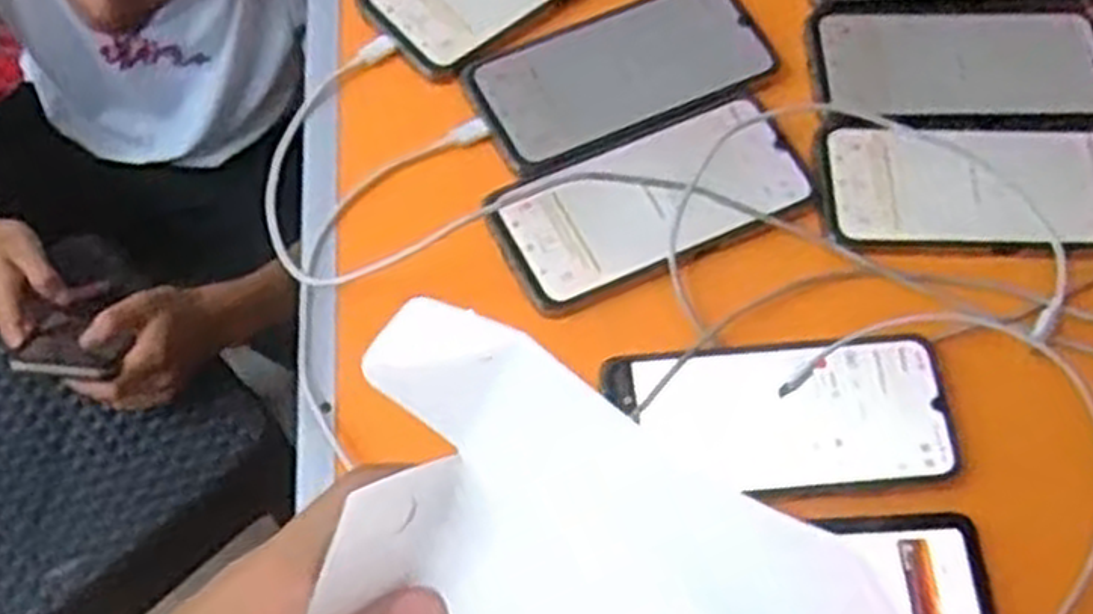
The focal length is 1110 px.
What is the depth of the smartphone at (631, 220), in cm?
58.0
